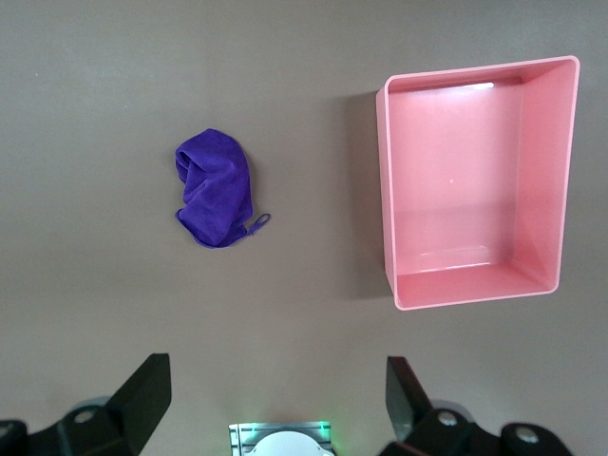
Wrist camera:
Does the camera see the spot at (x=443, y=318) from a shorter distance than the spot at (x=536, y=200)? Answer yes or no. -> no
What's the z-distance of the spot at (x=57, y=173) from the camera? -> 22.3 inches
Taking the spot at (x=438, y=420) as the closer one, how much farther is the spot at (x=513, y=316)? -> 21.7 inches
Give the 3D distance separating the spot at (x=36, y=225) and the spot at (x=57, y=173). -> 3.8 inches
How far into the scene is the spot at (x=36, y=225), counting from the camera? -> 23.2 inches
